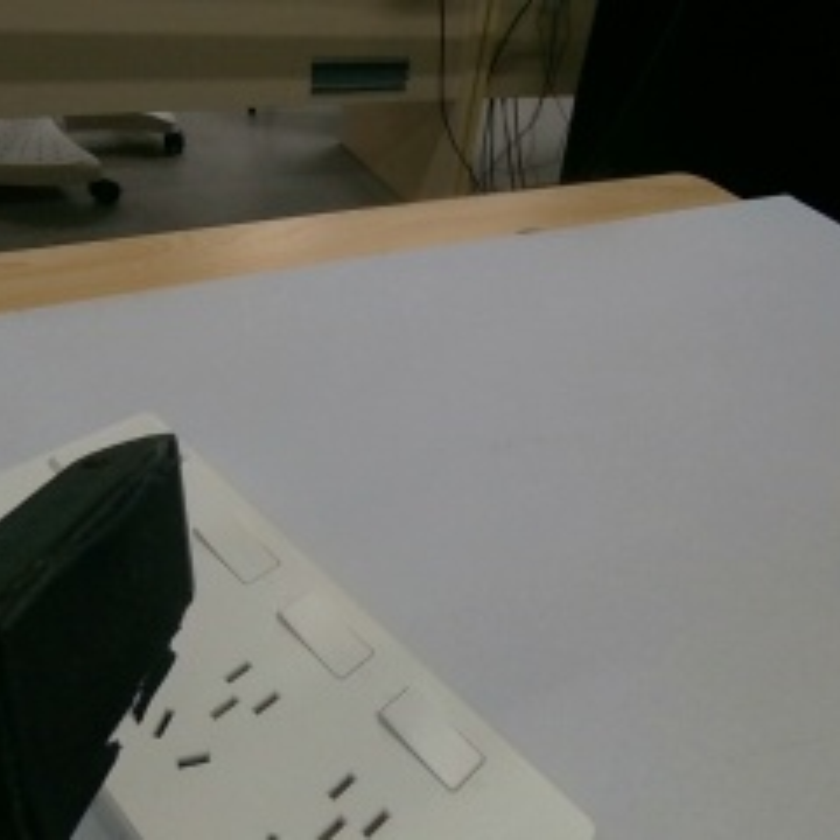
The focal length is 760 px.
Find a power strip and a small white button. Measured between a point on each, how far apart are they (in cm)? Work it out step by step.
Power strip: at (302, 740), depth ≈ 20.2 cm
Small white button: at (411, 715), depth ≈ 21.2 cm
Offset across the image ≈ 2.9 cm
Depth offset = 21.2 − 20.2 = 1.0 cm
Distance = √(offset across the image² + depth offset²) = √(2.9² + 1.0²) = 3.1 cm
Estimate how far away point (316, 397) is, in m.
0.350
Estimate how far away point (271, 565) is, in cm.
24.2
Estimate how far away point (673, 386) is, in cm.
40.2
